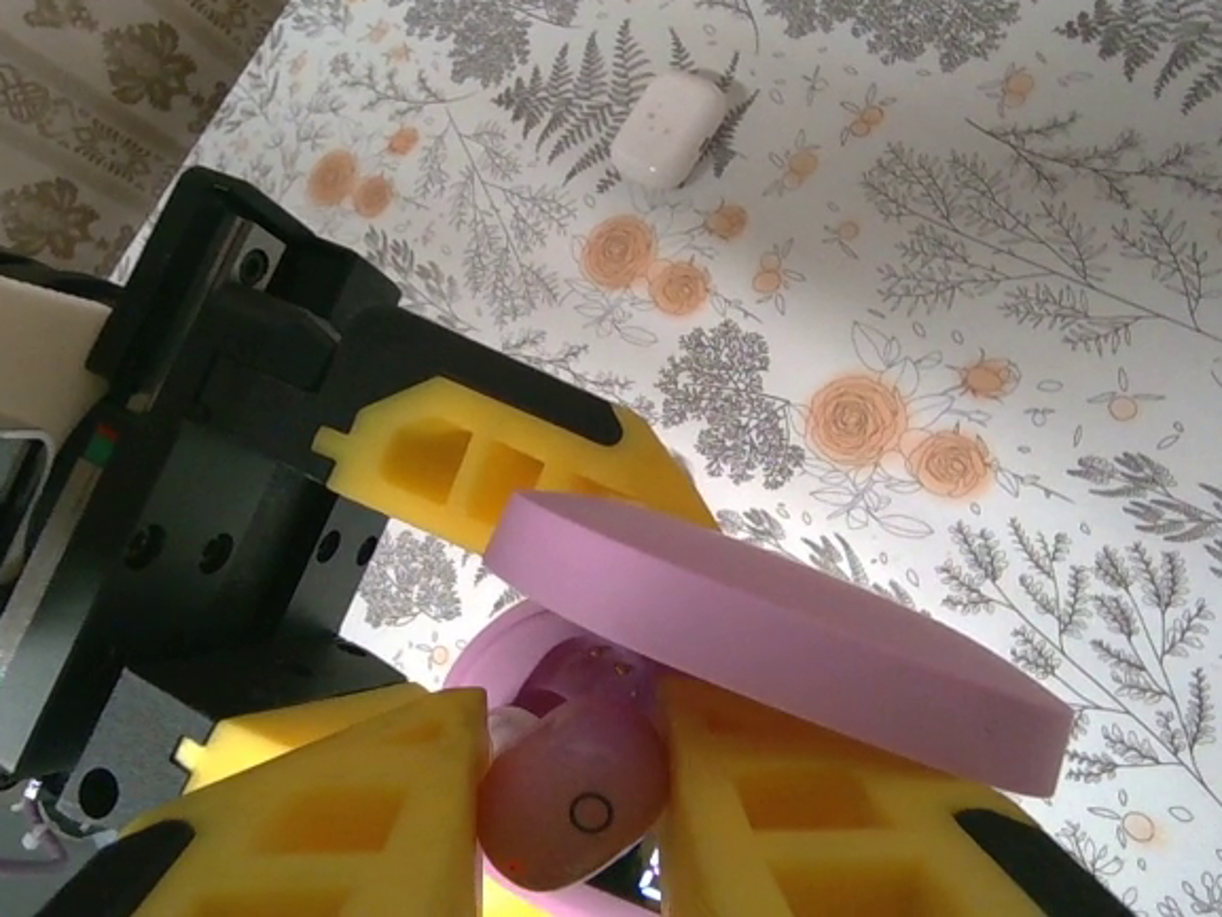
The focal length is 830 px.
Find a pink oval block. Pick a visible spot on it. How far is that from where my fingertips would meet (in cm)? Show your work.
Where the fingertips would meet: at (569, 723), depth ≈ 9.3 cm
Pink oval block: at (714, 608), depth ≈ 6.7 cm
Forward = object depth − fingertip depth = 6.7 − 9.3 = -2.6 cm
Right of the fingertips ≈ 1.2 cm
Down from the fingertips ≈ -1.9 cm
Distance = √(forward² + right² + down²) = √((-2.6)² + 1.2² + (-1.9)²) = 3.4 cm
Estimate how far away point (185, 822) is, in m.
0.06
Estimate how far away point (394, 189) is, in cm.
50.7
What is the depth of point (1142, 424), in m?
0.31
